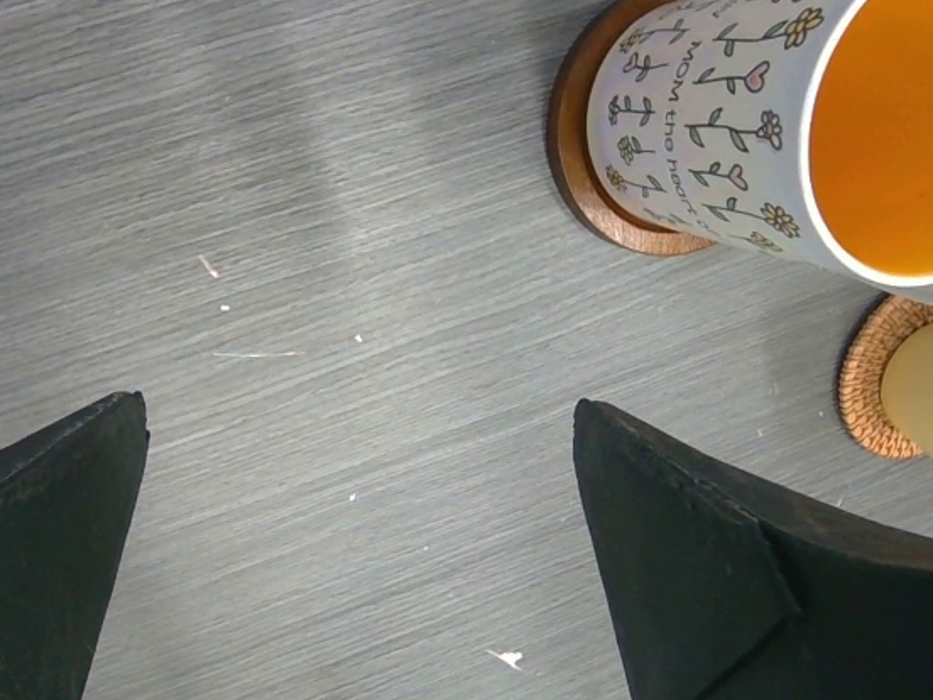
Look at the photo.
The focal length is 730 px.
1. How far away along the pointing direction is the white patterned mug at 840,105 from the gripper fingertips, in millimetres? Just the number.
131
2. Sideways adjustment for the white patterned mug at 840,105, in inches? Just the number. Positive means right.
6.4
